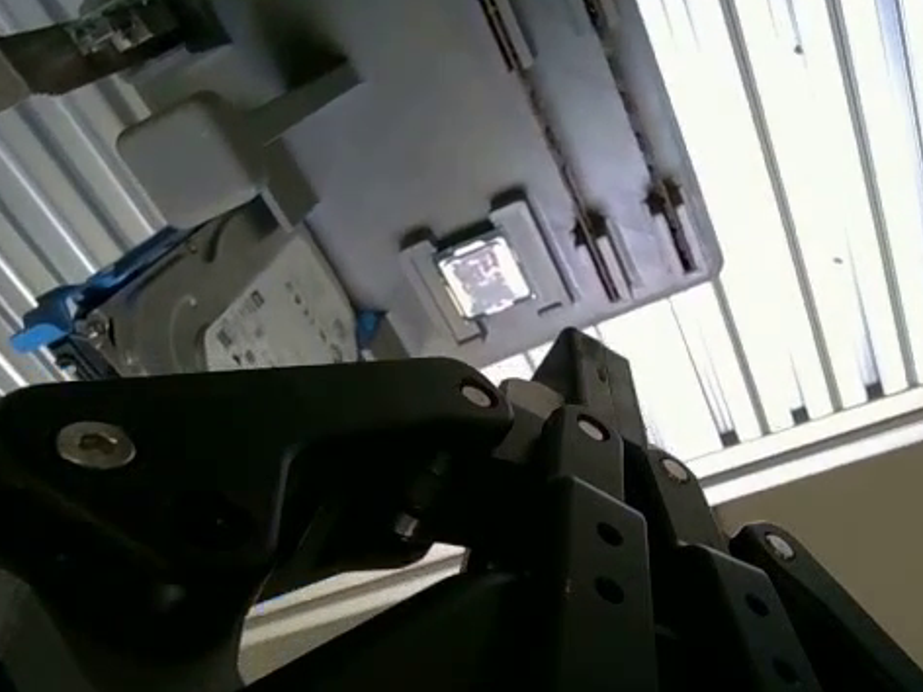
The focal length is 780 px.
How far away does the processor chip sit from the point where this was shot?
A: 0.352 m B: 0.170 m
A
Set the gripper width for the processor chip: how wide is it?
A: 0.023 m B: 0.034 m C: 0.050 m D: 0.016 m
B
